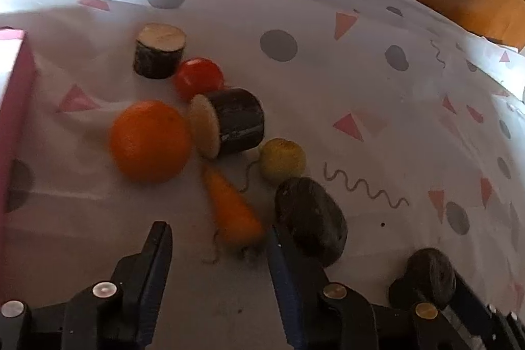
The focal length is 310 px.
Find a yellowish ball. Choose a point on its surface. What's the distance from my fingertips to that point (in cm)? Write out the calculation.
Where the fingertips would meet: pixel (217, 228), depth ≈ 13.1 cm
Yellowish ball: pixel (283, 158), depth ≈ 16.1 cm
Ahead = object depth - fingertip depth = 16.1 - 13.1 = 3.0 cm
Right of the fingertips ≈ 3.4 cm
Down from the fingertips ≈ -2.9 cm
Distance = sqrt(ahead^2 + right^2 + down^2) = sqrt(3.0^2 + 3.4^2 + (-2.9)^2) = 5.4 cm
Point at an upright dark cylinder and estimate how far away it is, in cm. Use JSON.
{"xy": [159, 51], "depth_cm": 17.9}
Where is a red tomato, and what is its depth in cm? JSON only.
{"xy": [199, 77], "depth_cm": 17.9}
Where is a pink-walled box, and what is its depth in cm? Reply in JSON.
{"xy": [4, 143], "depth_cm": 12.9}
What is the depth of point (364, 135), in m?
0.21
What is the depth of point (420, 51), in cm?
28.0
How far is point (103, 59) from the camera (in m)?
0.19
